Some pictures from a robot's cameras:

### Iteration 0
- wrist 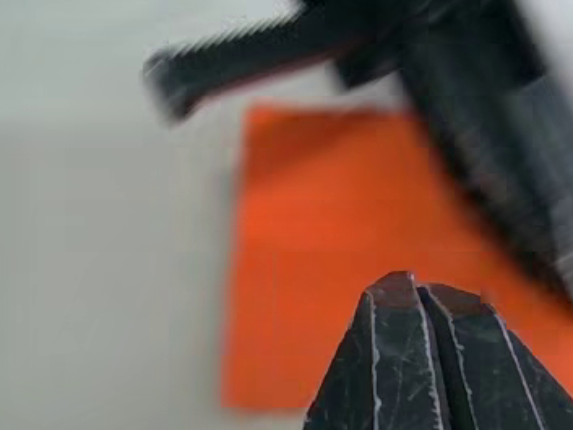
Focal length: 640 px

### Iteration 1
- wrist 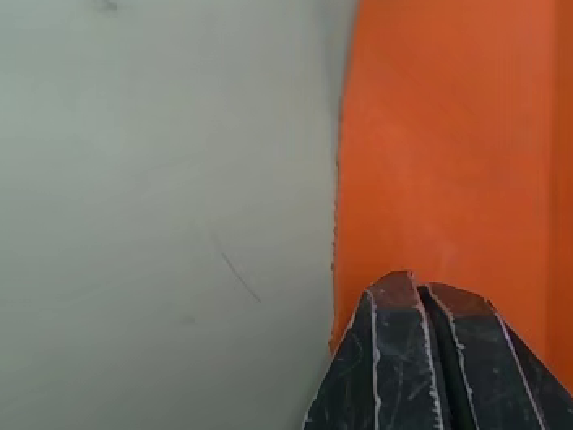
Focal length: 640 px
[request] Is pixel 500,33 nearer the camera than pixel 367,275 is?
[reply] Nope.
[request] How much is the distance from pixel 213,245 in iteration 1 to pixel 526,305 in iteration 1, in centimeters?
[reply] 6
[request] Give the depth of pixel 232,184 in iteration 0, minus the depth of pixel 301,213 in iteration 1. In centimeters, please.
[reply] 6
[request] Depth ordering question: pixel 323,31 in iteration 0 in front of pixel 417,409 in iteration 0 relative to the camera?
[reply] Nope.
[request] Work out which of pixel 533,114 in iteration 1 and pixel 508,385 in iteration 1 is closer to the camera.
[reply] pixel 508,385 in iteration 1
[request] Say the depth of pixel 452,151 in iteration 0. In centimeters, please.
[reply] 14
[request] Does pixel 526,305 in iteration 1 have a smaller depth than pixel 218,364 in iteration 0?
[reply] Yep.
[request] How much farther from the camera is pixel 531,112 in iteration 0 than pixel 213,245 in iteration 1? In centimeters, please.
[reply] 3
